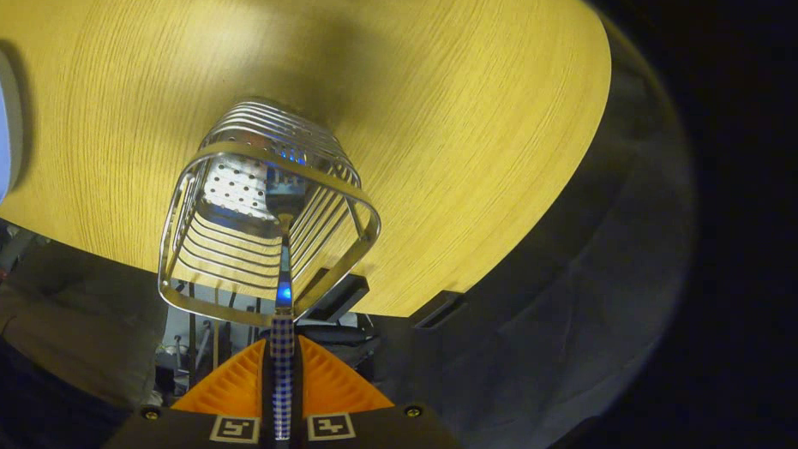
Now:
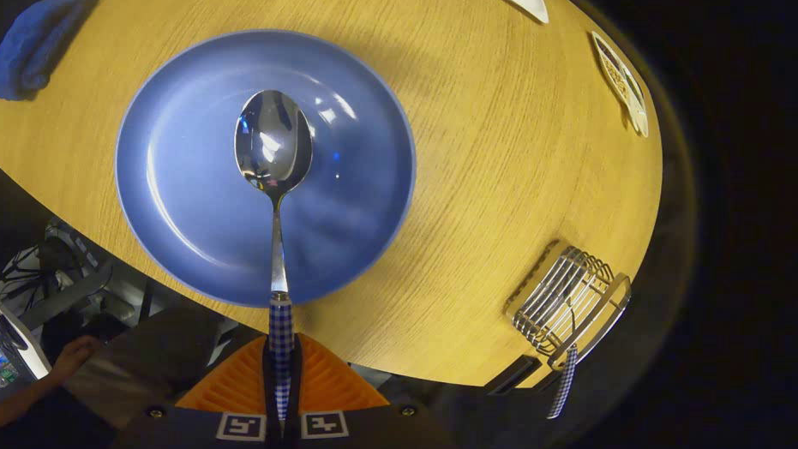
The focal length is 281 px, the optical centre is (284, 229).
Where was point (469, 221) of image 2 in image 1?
[90, 114]
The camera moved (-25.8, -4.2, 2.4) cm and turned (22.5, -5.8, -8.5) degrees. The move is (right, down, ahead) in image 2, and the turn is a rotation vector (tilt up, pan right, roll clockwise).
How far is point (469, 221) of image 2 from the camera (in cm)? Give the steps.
Match in image 1: (90, 114)
Lens distortion: too large to triangulate
Depth ≈ 18.0 cm
